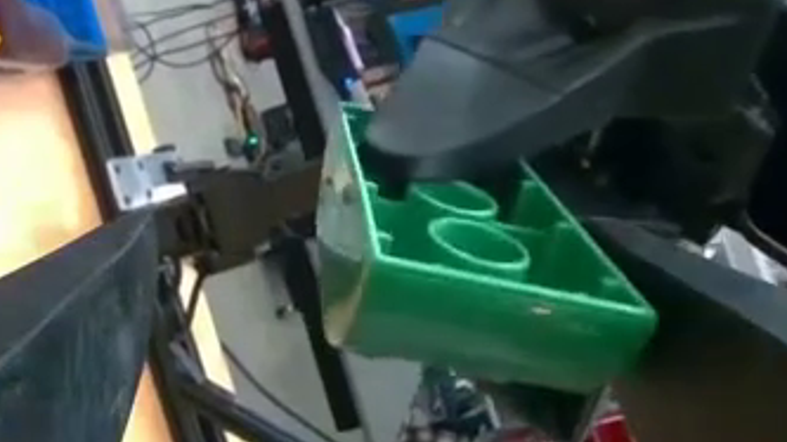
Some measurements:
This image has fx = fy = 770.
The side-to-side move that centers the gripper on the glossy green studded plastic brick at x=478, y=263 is 1.2 centimeters to the right.
